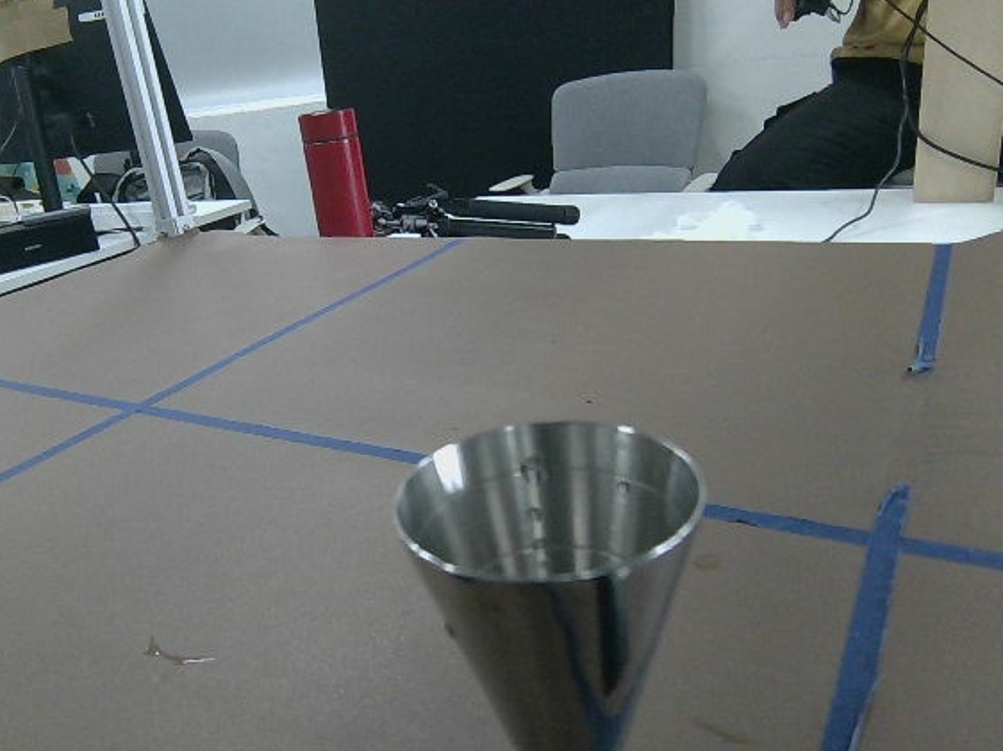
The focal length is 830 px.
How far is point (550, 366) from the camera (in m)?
0.484
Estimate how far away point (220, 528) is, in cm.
36.2
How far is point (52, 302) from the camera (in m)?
0.784
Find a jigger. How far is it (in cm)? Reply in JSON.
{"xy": [545, 532], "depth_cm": 14.6}
